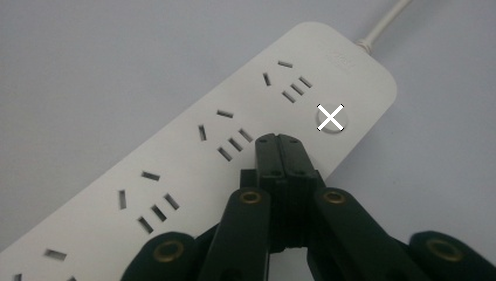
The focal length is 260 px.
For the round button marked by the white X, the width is 14 millimeters.
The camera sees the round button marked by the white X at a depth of 119 millimeters.
